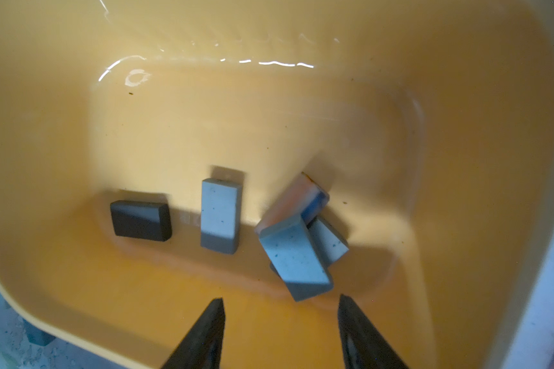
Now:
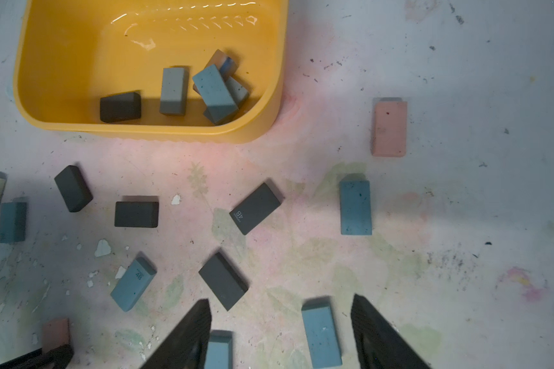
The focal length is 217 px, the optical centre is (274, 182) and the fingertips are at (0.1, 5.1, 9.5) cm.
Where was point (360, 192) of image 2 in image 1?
out of view
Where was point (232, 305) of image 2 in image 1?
out of view
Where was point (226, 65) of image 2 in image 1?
[315, 206]
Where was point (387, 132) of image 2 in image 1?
out of view
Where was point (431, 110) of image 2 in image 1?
out of view
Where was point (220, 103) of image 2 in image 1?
[306, 280]
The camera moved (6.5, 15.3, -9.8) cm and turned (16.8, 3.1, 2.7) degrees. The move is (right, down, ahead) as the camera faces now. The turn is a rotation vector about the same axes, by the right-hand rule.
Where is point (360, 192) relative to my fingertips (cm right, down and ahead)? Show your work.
Match in image 1: out of view, so can't triangulate
Depth ≈ 18.8 cm
Right of the camera = (x - centre x) · depth / focal length = (360 - 274) · 18.8 / 217 = 7.5 cm
Down from the camera = (y - centre y) · depth / focal length = (192 - 182) · 18.8 / 217 = 0.9 cm
Offset = (right, down, depth) - fingertips = (7.5, 0.9, 18.8) - (0.1, 5.1, 9.5) = (7.4, -4.2, 9.3) cm
Would the fingertips close on that exact spot? no
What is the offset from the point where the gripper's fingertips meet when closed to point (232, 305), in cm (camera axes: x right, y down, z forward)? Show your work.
Match in image 1: out of view, so can't triangulate
Depth ≈ 19.9 cm
Right of the camera ≈ -3.9 cm
Down from the camera ≈ 10.6 cm
Offset = (right, down, depth) - fingertips = (-3.9, 10.6, 19.9) - (0.1, 5.1, 9.5) = (-4.0, 5.5, 10.4) cm
Would the fingertips close on that exact spot? no
